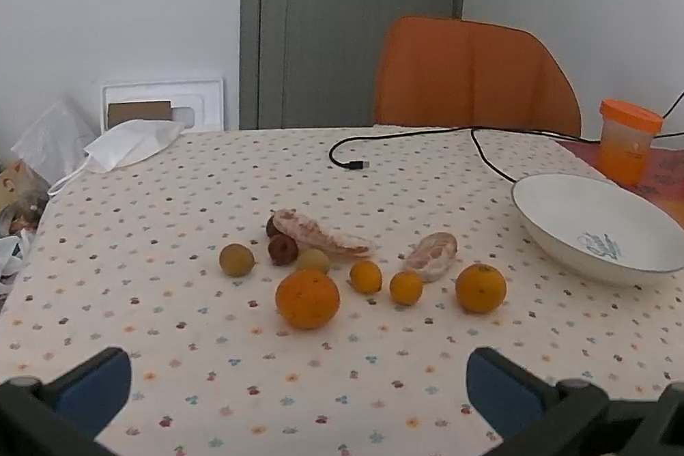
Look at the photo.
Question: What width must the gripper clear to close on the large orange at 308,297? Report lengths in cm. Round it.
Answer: 4 cm

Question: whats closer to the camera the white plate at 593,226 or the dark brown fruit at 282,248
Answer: the dark brown fruit

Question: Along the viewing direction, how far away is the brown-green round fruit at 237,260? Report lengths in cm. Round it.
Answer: 39 cm

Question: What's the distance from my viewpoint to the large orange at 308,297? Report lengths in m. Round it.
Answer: 0.33 m

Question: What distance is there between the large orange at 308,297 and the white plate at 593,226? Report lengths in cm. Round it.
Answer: 35 cm

